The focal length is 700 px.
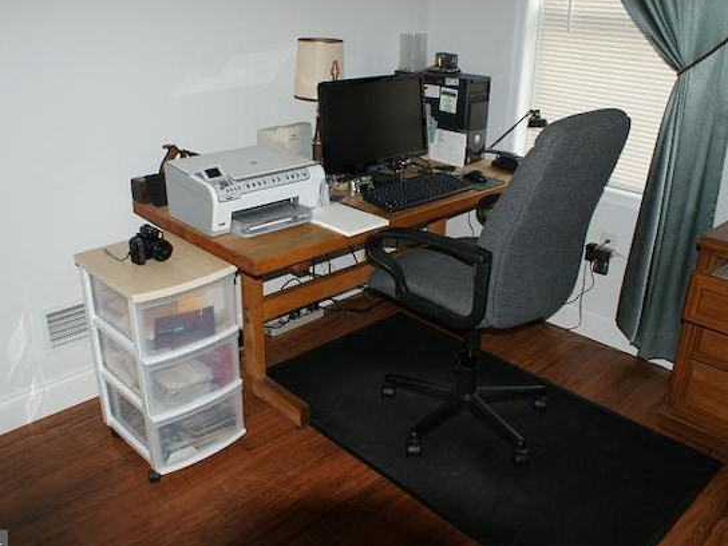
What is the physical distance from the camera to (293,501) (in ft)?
7.35

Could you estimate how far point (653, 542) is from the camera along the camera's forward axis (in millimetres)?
2125

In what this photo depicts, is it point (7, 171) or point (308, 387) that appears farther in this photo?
point (308, 387)

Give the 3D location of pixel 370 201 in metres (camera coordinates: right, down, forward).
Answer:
(0.02, -0.27, 2.59)

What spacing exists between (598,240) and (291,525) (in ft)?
6.08

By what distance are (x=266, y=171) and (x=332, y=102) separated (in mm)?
466

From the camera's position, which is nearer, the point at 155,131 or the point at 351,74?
the point at 155,131

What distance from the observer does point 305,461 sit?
2.42 m

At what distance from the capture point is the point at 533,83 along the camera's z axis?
3.24 meters

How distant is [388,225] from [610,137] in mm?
778

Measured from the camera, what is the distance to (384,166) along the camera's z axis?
301 centimetres

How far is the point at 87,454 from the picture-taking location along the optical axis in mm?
2426

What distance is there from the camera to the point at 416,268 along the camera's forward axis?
95.9 inches

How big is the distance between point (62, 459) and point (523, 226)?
1.74 metres

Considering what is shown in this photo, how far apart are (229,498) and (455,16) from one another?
7.95 ft

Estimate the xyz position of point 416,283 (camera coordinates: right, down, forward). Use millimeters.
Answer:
(177, 34, 2342)

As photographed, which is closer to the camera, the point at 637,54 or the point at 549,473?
the point at 549,473

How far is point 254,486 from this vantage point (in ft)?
7.55

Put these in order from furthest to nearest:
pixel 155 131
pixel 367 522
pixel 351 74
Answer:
1. pixel 351 74
2. pixel 155 131
3. pixel 367 522

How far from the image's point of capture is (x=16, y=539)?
80.8 inches

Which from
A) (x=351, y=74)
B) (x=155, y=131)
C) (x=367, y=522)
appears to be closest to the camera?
(x=367, y=522)

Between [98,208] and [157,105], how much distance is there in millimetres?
442

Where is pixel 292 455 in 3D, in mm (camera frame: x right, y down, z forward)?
(-253, 644, 2448)
